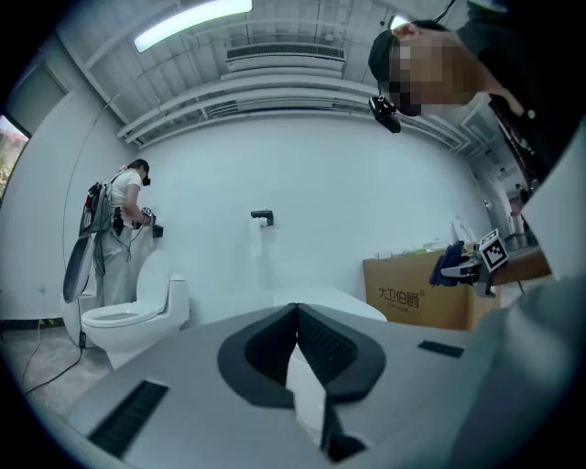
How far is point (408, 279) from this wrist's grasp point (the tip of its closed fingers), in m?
0.764

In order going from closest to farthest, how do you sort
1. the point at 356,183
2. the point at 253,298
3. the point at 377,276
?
1. the point at 377,276
2. the point at 253,298
3. the point at 356,183

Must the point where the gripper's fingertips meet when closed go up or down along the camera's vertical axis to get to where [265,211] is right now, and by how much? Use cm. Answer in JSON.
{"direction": "up", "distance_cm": 25.2}

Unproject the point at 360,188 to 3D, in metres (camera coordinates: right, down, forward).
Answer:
(0.649, -0.473, 1.225)

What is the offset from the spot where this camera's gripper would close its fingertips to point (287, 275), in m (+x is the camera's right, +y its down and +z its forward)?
(-0.049, 0.241, 0.928)

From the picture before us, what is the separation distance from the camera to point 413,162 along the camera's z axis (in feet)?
4.504

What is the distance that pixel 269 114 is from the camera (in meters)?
1.405

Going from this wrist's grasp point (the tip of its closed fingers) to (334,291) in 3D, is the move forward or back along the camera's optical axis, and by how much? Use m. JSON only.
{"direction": "forward", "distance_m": 0.672}

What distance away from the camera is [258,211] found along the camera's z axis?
1040 millimetres

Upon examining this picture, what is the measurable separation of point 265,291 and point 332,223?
0.767 metres

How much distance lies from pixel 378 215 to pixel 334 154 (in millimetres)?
774

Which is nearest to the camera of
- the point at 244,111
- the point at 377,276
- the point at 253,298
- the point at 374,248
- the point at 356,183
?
the point at 377,276

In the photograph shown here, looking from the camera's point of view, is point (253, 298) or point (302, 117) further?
point (302, 117)

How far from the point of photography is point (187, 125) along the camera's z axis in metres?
1.327

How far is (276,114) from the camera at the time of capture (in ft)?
4.391

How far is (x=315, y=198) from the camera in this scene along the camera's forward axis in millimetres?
1178

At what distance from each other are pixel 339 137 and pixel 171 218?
198.9cm

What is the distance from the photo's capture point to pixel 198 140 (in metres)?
1.293

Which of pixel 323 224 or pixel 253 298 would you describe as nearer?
pixel 253 298

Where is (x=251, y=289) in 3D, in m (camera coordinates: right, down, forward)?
(-0.323, 0.401, 1.003)

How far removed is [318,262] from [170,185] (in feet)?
5.590

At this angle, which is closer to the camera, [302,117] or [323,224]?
[323,224]

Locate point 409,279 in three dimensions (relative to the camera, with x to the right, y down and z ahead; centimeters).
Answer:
(59.2, 21.9, 56.6)

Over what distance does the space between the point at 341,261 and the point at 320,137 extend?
1.340 meters

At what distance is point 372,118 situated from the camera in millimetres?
1388

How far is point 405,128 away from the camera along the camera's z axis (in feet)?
5.055

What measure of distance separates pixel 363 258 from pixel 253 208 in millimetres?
1023
